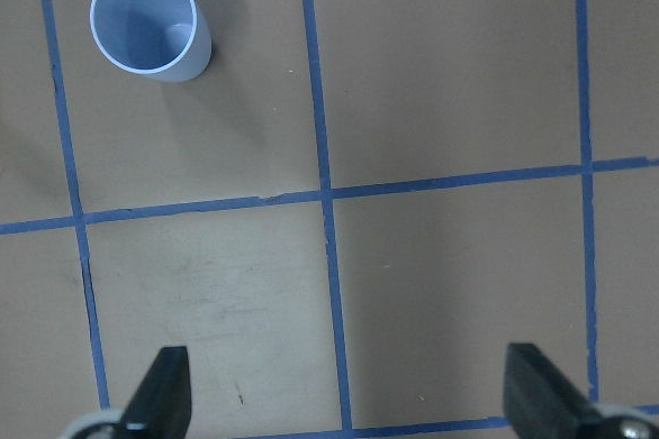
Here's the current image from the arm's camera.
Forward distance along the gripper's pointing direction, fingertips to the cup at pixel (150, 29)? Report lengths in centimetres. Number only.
33.8
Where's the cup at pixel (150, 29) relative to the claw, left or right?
left
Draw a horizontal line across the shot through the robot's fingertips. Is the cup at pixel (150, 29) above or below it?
above
